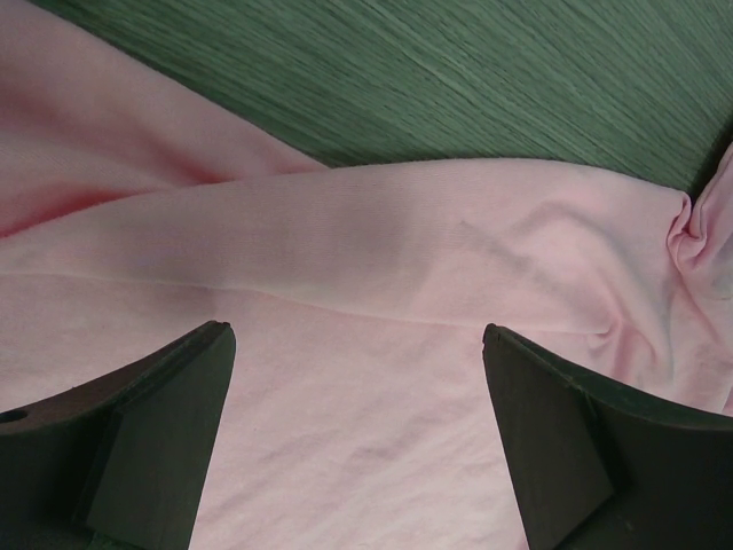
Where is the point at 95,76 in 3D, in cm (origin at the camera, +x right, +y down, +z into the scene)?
(-7.2, -5.3, 11.7)

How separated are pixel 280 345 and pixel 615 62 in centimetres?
19.5

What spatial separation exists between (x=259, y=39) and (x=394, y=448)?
193mm

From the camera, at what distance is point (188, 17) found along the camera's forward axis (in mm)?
126

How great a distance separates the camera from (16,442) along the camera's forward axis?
0.06 meters

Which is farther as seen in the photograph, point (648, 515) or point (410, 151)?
point (410, 151)

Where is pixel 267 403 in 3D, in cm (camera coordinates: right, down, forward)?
(-4.2, 5.2, 18.6)

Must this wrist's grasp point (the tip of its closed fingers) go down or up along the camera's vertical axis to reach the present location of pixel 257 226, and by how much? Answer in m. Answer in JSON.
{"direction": "up", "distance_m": 0.035}

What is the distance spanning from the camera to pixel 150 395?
0.294 ft

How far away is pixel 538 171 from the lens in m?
0.20

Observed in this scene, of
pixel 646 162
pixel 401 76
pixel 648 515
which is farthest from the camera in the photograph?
pixel 646 162

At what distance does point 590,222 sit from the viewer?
0.761 feet

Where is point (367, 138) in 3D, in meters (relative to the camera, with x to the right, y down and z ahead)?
(0.000, -0.051, 0.164)

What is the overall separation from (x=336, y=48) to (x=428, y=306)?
11.2 cm

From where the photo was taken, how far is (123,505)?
0.263 ft

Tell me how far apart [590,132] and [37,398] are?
249 mm

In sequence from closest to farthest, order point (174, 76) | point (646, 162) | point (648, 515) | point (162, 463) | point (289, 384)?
1. point (648, 515)
2. point (162, 463)
3. point (174, 76)
4. point (289, 384)
5. point (646, 162)

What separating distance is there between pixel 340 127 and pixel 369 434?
144 millimetres

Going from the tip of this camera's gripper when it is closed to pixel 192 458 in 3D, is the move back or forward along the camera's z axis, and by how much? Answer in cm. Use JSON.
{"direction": "back", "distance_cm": 3.6}

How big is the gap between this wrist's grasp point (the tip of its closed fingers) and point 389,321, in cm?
5.1

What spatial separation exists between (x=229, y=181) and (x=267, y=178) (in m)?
0.01

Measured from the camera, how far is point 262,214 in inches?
5.91

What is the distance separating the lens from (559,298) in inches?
9.58

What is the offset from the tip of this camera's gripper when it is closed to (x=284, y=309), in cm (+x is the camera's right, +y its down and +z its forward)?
(-2.9, -0.6, 2.4)

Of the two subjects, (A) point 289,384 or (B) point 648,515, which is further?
(A) point 289,384

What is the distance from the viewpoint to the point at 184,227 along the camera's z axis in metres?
0.14

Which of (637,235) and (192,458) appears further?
(637,235)
